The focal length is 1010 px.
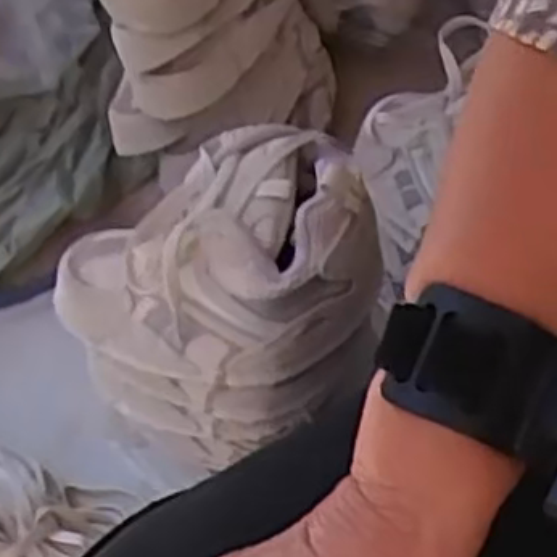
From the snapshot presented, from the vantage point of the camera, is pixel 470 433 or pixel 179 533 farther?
pixel 179 533

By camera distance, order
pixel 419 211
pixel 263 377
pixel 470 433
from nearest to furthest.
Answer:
1. pixel 470 433
2. pixel 263 377
3. pixel 419 211

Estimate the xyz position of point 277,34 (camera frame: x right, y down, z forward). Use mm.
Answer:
(0, -213, 875)

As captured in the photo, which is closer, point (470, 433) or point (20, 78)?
point (470, 433)

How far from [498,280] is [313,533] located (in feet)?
0.29

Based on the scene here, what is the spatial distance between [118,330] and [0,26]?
1.675 ft

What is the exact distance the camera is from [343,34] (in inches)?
38.02

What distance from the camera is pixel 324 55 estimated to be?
3.086ft

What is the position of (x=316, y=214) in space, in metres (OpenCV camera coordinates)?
(0.020, -0.033, 0.522)

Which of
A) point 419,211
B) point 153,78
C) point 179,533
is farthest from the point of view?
point 153,78

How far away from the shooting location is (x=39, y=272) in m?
0.96

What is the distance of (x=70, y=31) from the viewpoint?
1041mm

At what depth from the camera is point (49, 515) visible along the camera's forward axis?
0.76 meters

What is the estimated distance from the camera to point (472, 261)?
0.896 feet

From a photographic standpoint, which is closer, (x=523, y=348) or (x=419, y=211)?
(x=523, y=348)

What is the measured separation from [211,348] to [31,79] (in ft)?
1.88

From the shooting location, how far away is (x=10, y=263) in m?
0.95

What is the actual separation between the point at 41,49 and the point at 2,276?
23.3 centimetres

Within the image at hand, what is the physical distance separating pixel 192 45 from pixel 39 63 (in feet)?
0.93

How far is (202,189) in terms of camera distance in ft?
1.90

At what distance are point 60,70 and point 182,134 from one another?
0.790ft

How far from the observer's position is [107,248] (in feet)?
2.09

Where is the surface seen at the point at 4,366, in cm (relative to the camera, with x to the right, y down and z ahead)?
(-23.9, 7.6, 92.0)
